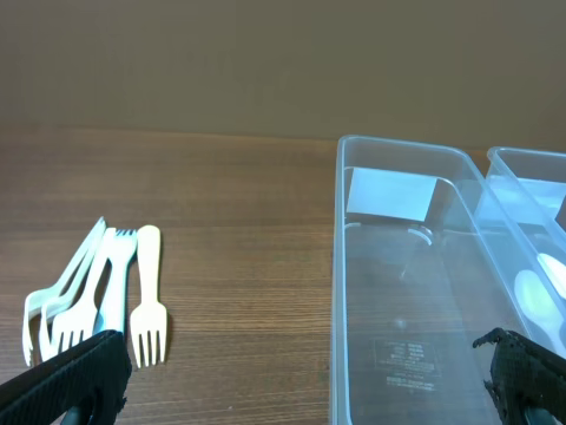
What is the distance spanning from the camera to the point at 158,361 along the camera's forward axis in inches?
10.83

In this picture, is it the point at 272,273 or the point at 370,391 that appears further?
the point at 272,273

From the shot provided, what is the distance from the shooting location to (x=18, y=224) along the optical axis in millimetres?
394

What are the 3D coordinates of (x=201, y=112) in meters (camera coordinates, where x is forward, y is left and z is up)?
(0.593, 0.123, 0.151)

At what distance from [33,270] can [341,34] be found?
0.46 metres

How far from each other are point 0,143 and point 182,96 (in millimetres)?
245

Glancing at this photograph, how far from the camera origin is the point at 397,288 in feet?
1.14

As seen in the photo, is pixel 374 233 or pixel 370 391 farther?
pixel 374 233

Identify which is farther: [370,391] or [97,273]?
[97,273]

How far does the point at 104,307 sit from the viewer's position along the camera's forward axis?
0.996 ft

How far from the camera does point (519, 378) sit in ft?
0.26

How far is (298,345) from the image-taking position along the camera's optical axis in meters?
0.29

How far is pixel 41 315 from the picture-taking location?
0.29m

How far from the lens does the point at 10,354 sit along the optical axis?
27.5cm

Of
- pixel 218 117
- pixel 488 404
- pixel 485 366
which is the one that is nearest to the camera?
pixel 488 404

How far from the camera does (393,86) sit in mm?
572

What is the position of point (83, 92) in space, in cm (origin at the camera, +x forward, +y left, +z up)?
(57.2, 28.7, 17.3)

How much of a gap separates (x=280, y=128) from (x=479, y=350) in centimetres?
43.0

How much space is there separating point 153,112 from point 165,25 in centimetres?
12.7

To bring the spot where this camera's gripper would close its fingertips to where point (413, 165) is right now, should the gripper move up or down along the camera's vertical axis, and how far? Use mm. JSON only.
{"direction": "up", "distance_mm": 82}

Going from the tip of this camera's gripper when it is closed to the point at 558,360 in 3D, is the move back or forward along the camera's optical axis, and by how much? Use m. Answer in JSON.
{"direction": "back", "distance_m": 0.024}

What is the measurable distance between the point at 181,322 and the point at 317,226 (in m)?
0.18

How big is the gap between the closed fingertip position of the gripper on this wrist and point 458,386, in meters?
0.23

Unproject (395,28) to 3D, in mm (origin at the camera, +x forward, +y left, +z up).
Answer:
(523, -158, 256)

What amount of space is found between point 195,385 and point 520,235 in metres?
0.27

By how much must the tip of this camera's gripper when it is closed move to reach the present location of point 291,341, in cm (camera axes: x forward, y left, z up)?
(19.9, -0.1, -6.5)

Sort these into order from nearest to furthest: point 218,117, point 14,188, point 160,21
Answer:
1. point 14,188
2. point 160,21
3. point 218,117
